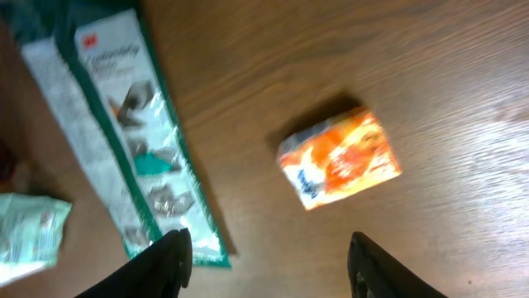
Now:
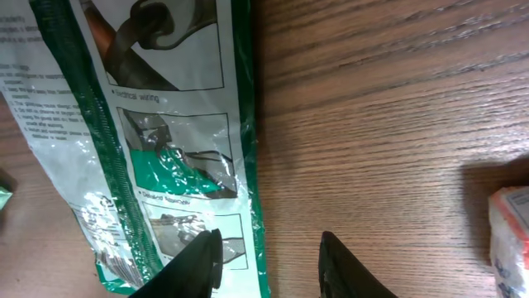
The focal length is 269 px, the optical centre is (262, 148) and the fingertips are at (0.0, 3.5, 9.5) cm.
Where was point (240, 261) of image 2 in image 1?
[192, 207]
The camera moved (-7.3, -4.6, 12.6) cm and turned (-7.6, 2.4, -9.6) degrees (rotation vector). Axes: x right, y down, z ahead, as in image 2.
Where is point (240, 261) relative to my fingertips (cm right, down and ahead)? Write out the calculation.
Same point in image 1: (192, 207)
Lens distortion: small
Corrected for the turn = (192, 207) rotated by (7.6, -2.4, 9.6) degrees = (175, 158)
Shift in y = 158 - 261 = -103 px
Pixels from centre = 158 - 148 = 10 px
Depth = (focal length * move down - pixels from centre * move ahead) / shift = (269 * (-4.6) - 10 * 12.6) / (-103) = (-1237.4 - 126) / (-103) = -1363.4 / (-103) = 13.2 cm
Right of the camera = (x - centre x) * depth / focal length = (240 - 262) * 13.2 / 269 = -1.1 cm
Down from the camera = (y - centre y) * depth / focal length = (261 - 148) * 13.2 / 269 = 5.5 cm
From the fingertips = (right, down, depth) - fingertips = (-1.1, 5.5, 13.2) - (0.0, 3.5, 9.5) = (-1.1, 2.0, 3.7) cm
Between the fingers? no
